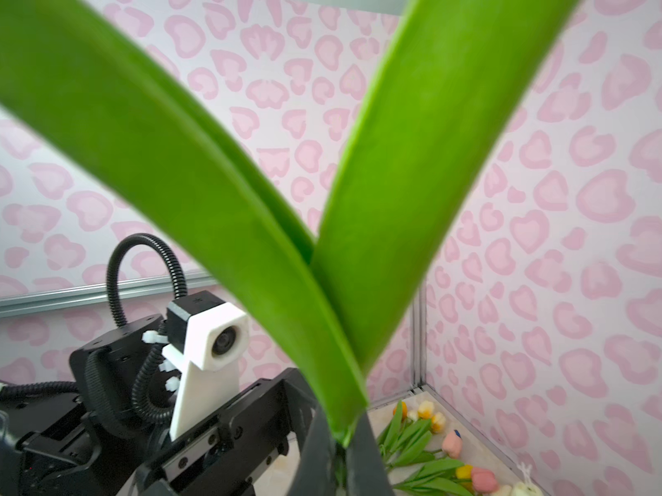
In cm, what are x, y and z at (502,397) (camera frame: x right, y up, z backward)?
(37.4, -30.5, -59.2)

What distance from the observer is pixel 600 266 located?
0.412m

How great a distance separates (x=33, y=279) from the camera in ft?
1.757

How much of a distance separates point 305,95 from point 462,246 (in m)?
0.501

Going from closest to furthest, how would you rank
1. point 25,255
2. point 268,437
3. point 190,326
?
point 190,326 → point 268,437 → point 25,255

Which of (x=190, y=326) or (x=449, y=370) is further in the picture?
(x=449, y=370)

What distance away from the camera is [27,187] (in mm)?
513

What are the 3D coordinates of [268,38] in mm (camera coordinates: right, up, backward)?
(-136, 429, -613)

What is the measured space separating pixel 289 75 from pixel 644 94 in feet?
1.990

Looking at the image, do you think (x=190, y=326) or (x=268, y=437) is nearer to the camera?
(x=190, y=326)

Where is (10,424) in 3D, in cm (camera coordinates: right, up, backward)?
(-26.2, -13.5, -23.3)

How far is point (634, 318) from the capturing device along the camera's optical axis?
1.251 feet

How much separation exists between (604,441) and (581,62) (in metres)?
0.555

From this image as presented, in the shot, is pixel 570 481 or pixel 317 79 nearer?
pixel 570 481

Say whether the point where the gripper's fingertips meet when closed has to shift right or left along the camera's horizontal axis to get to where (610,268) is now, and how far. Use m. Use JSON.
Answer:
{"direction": "right", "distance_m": 0.415}

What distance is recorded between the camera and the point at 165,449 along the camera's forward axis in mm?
175

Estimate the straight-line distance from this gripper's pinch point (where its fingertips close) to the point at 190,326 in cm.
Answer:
11.3

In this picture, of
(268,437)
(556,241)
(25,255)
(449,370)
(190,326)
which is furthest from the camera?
(449,370)

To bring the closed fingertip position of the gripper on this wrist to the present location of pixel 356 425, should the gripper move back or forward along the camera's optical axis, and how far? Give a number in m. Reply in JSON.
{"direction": "back", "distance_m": 0.019}

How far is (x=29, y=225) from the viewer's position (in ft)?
1.714

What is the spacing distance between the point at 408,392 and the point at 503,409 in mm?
274

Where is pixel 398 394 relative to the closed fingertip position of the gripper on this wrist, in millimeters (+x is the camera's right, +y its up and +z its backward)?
(200, -361, -730)

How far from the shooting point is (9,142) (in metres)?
0.497

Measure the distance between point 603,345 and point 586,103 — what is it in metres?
0.350

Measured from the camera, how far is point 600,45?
39.2 centimetres

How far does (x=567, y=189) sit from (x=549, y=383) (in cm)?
32.9

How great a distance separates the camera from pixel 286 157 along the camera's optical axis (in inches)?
25.95
